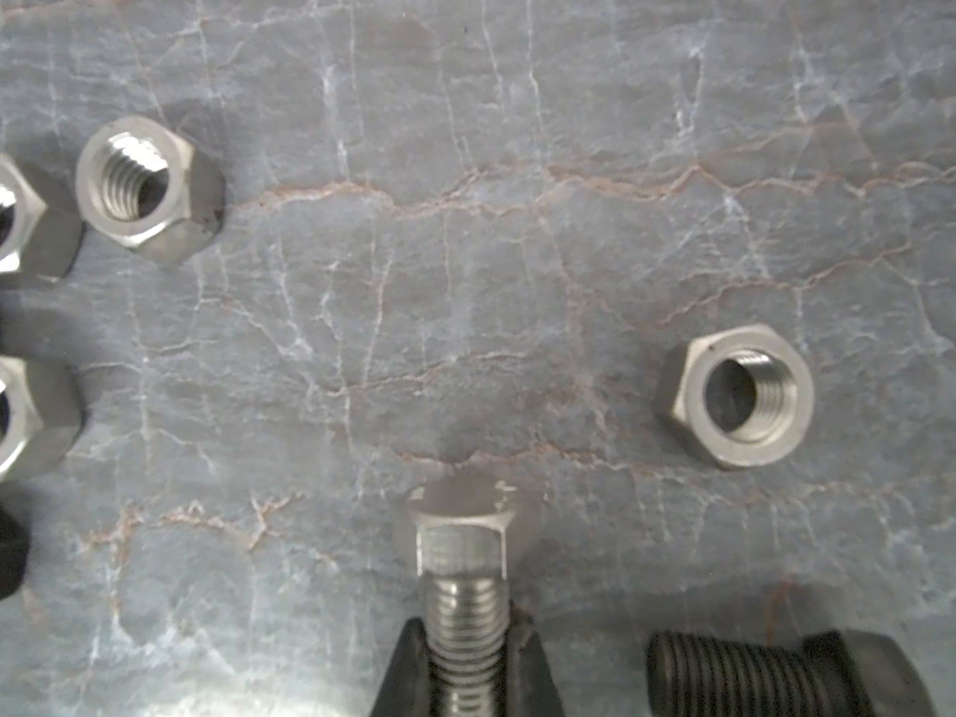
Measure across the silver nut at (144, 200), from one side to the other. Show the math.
Actual size: about 2.3 cm
Edge pixels: (120, 244), (180, 136)
Size in the image = sqrt((180 - 120)^2 + (244 - 136)^2) = 124 px
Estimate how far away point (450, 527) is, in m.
0.08
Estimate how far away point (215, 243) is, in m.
0.11
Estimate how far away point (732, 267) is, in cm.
10.0
